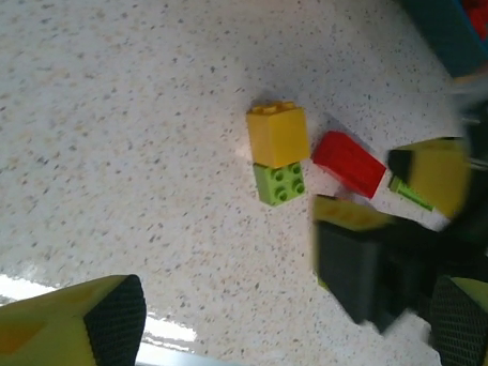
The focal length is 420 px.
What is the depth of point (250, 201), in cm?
32.4
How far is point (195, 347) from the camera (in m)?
0.312
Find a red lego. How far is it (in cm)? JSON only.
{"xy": [342, 158], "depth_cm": 34.2}
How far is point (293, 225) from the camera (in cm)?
35.0
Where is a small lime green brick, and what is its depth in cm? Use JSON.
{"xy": [278, 185], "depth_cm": 31.3}
